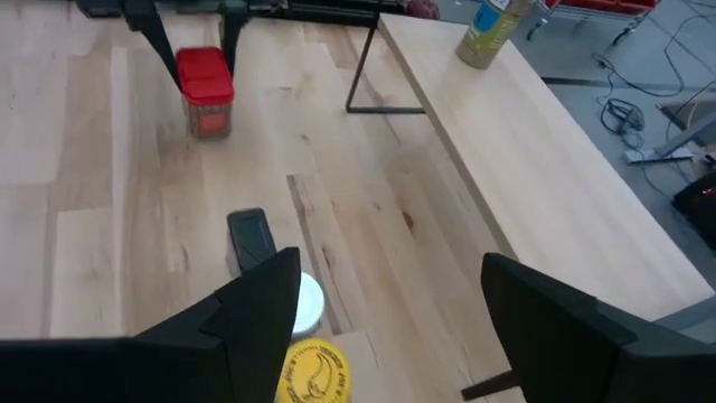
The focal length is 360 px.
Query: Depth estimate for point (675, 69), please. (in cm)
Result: That's 323.6 cm.
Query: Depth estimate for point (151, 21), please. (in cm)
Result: That's 33.0 cm.
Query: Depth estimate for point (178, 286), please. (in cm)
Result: That's 33.6 cm.
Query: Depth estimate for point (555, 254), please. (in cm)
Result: That's 29.3 cm.
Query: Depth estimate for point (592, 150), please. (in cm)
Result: That's 40.2 cm.
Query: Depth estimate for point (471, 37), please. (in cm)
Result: That's 41.0 cm.
